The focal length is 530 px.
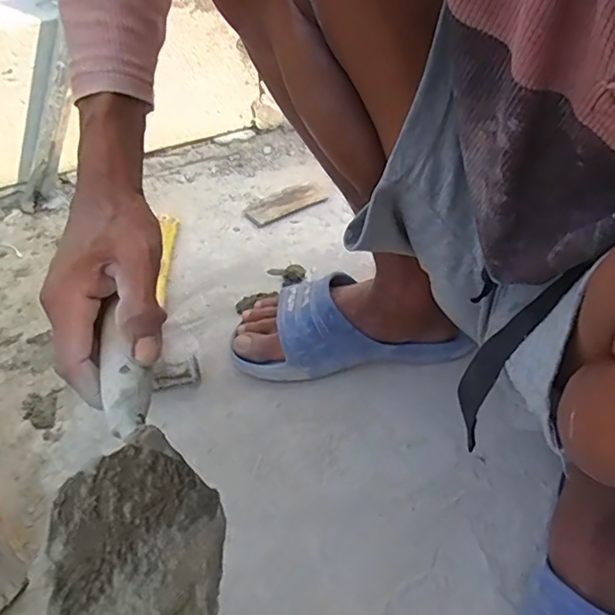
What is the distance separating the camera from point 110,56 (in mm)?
333

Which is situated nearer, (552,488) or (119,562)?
(119,562)

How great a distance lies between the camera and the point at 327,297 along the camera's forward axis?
1.787ft

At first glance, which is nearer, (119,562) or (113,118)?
(119,562)

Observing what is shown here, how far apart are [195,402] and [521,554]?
0.327 m

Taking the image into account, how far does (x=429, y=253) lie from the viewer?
40.6cm

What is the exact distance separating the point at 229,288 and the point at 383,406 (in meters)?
0.241

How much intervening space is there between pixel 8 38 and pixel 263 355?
45.2cm

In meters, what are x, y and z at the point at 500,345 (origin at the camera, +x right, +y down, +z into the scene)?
(0.118, 0.024, 0.326)

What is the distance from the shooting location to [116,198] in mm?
337

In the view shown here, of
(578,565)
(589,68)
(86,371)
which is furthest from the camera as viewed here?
(578,565)

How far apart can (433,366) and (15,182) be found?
0.598 meters

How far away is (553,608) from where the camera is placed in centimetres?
36.3

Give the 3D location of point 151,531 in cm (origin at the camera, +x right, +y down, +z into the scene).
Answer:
(-7.4, 10.6, 25.1)

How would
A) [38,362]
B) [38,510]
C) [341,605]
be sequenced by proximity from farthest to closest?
[38,362]
[38,510]
[341,605]

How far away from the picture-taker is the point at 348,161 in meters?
0.360

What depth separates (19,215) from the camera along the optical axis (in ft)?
2.399

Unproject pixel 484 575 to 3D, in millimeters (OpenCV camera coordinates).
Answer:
(145, 218, 433)

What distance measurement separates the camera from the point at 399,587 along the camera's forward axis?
423 mm

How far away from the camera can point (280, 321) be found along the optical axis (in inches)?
21.90

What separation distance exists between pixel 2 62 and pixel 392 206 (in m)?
0.503

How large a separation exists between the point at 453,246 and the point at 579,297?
5.86 inches
